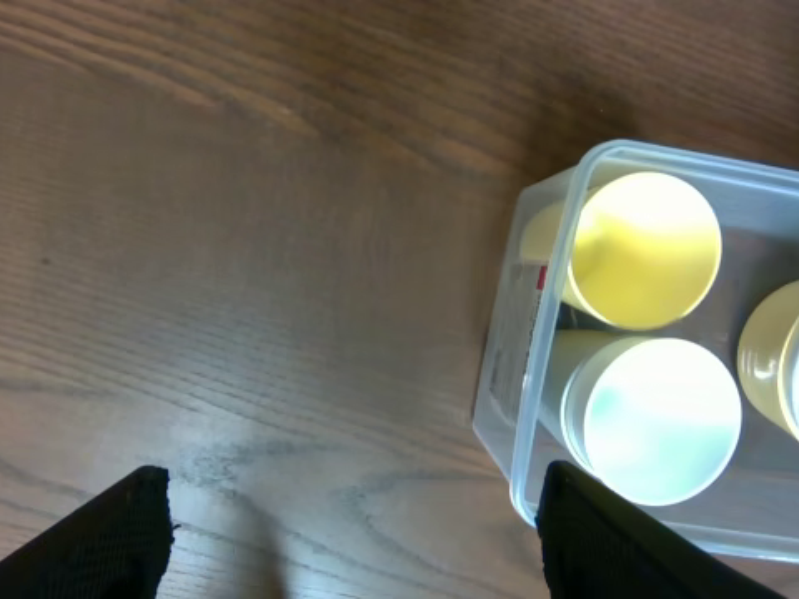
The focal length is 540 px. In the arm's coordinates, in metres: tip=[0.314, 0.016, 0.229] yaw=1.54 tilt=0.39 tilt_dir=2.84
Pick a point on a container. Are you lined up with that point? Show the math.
Container: at (784, 508)
Going straight down, the gripper lands at: (300, 324)
Offset right in the image ≈ 0.340 m
Offset up in the image ≈ -0.133 m
Image right, in the arm's axes = (cos(yaw), sin(yaw)) = (cos(1.54), sin(1.54)) = (0.031, 1.000)
Image up, in the arm's axes = (-sin(yaw), cos(yaw)) = (-1.000, 0.031)
Move = offset right × image right + offset up × image up = 0.340 × (0.031, 1.000) + (-0.133) × (-1.000, 0.031) = (0.144, 0.336) m
Goal = tip + move = (0.314, 0.016) + (0.144, 0.336) = (0.458, 0.352) m
Length of the move = √(0.144² + 0.336²) = 0.366 m
Lined up (within 0.02 m)? 0.366 ≥ 0.02, so no
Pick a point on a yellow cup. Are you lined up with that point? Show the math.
Yellow cup: at (645, 263)
Going straight down, the gripper lands at: (300, 324)
Offset right in the image ≈ 0.188 m
Offset up in the image ≈ 0.040 m
Image right, in the arm's axes = (cos(yaw), sin(yaw)) = (cos(1.54), sin(1.54)) = (0.031, 1.000)
Image up, in the arm's axes = (-sin(yaw), cos(yaw)) = (-1.000, 0.031)
Move = offset right × image right + offset up × image up = 0.188 × (0.031, 1.000) + 0.040 × (-1.000, 0.031) = (-0.034, 0.189) m
Goal = tip + move = (0.314, 0.016) + (-0.034, 0.189) = (0.280, 0.205) m
Length of the move = √((-0.034)² + 0.189²) = 0.192 m
Lined up (within 0.02 m)? 0.192 ≥ 0.02, so no
